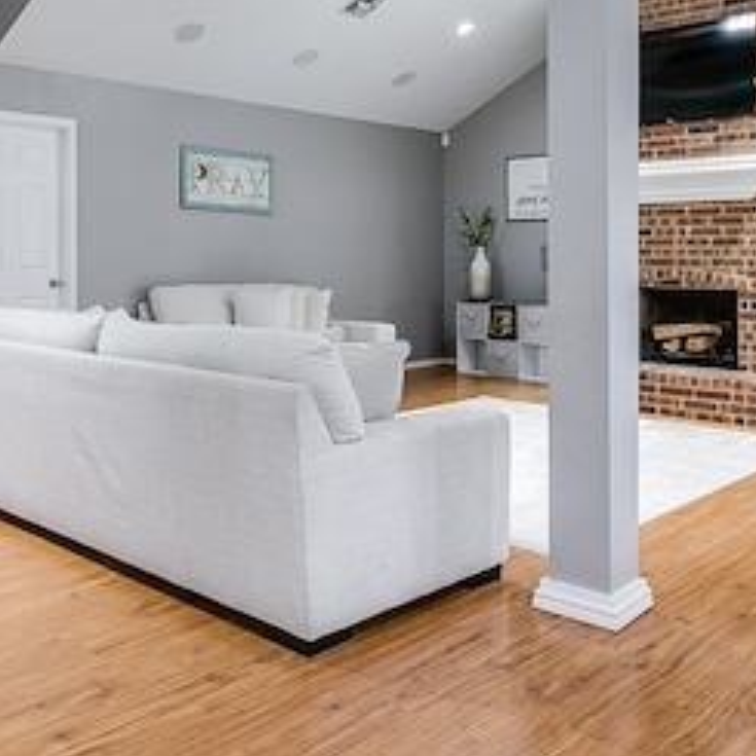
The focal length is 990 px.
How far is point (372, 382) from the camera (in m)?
3.048
